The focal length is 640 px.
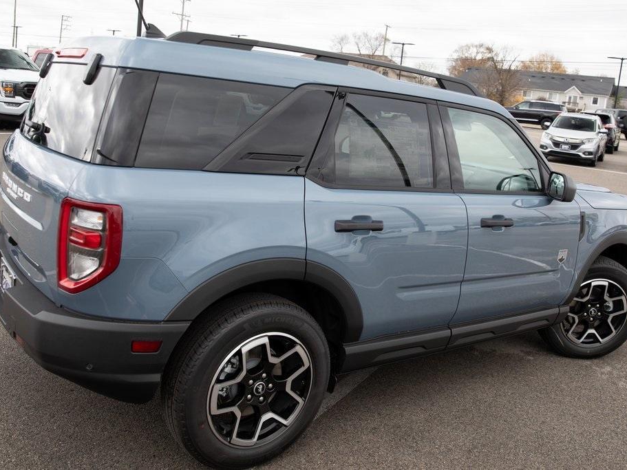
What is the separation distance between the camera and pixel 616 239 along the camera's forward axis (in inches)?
168

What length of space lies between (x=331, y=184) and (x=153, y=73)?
0.91 metres

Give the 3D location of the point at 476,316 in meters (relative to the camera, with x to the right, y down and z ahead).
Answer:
(0.92, 0.46, 3.61)

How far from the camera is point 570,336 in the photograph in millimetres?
4400

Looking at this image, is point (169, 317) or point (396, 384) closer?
point (169, 317)

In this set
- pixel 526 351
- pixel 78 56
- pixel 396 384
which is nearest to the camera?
pixel 78 56

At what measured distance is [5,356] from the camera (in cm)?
369

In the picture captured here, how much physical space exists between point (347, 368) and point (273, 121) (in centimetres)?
125

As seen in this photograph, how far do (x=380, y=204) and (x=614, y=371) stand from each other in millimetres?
2353

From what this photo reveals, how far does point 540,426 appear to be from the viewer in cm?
342

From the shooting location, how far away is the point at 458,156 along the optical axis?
3.46 m

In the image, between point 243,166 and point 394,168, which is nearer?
point 243,166

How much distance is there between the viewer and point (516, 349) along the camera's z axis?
4554mm

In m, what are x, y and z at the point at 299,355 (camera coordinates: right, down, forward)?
(-0.06, 0.54, 2.88)

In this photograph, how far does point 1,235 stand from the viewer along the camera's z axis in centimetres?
324

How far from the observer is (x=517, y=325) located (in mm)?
3823

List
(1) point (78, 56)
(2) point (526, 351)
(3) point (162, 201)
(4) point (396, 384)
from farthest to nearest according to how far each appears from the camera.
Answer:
1. (2) point (526, 351)
2. (4) point (396, 384)
3. (1) point (78, 56)
4. (3) point (162, 201)

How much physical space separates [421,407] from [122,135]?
2.18 meters

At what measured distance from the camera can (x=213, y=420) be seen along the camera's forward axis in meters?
2.71

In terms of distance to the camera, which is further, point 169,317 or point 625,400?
point 625,400

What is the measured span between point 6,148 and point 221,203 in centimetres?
149

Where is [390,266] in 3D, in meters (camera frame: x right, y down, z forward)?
(0.37, 0.15, 3.06)

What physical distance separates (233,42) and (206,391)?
152cm
